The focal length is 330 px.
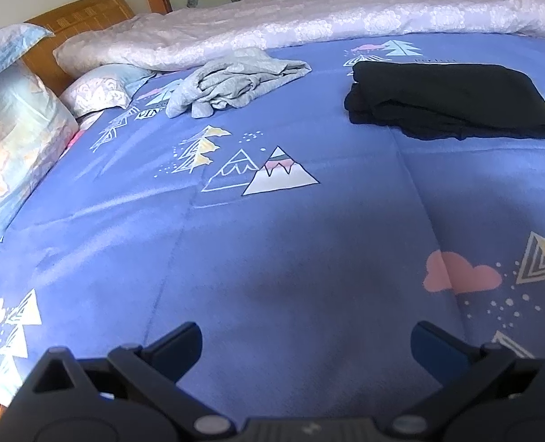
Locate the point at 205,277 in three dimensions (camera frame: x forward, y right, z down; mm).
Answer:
(298, -61, 50)

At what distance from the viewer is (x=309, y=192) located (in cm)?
35.4

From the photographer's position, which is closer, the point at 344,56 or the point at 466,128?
the point at 466,128

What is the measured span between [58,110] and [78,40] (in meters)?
0.56

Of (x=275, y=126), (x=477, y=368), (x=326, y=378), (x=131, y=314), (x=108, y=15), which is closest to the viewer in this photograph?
(x=477, y=368)

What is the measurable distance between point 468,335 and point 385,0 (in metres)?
1.00

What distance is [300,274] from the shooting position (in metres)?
0.27

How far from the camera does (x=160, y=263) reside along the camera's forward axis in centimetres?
32.7

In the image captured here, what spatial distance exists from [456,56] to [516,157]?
0.42 meters

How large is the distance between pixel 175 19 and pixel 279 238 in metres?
1.47

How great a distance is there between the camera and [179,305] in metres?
0.28

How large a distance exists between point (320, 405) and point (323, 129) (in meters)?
0.36

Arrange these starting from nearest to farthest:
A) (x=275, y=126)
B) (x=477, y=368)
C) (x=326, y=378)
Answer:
1. (x=477, y=368)
2. (x=326, y=378)
3. (x=275, y=126)

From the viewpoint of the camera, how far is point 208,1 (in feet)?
6.30

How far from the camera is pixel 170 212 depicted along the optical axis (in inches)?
15.39

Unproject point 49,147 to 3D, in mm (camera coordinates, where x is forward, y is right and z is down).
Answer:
(661, -539, -186)

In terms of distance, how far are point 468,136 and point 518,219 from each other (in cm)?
15.2

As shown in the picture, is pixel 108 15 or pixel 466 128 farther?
pixel 108 15

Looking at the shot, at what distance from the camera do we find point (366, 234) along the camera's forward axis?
11.26 inches

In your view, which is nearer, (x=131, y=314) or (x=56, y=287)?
(x=131, y=314)

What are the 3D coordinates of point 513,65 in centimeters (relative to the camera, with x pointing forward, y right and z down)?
(52.6, 50.5, -35.5)

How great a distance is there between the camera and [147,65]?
950 mm

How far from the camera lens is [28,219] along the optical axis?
516 mm
